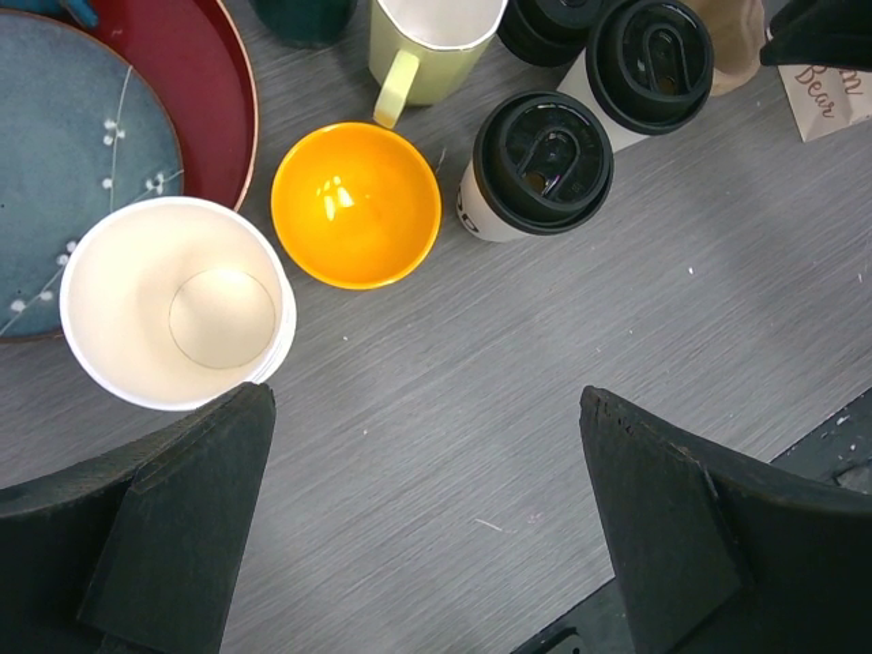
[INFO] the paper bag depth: 50.0cm
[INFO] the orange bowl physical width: 11.1cm
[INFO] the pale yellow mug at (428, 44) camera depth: 31.6cm
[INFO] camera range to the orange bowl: 39.1cm
